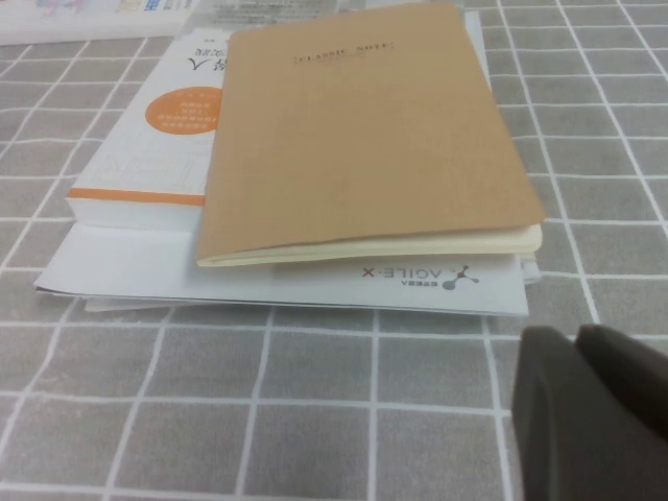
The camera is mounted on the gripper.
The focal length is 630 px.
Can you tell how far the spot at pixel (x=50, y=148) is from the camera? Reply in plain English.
Looks like 41.0 centimetres.
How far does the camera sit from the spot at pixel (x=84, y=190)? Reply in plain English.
30.1 centimetres.
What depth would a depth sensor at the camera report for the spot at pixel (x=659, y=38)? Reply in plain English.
Looks like 46.5 centimetres.
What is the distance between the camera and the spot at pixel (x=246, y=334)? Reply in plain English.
Around 28.6 centimetres.
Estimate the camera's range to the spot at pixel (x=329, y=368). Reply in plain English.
Roughly 26.8 centimetres.
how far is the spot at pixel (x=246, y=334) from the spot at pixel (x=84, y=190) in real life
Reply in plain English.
Roughly 10.4 centimetres in a straight line.
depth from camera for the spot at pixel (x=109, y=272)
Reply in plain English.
That's 28.5 centimetres.
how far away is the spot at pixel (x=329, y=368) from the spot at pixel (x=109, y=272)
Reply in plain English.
Approximately 10.8 centimetres.
